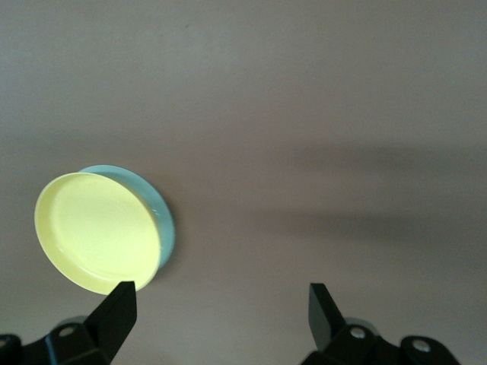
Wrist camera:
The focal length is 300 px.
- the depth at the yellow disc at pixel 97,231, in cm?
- 40.9 cm
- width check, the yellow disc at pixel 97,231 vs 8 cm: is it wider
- yes
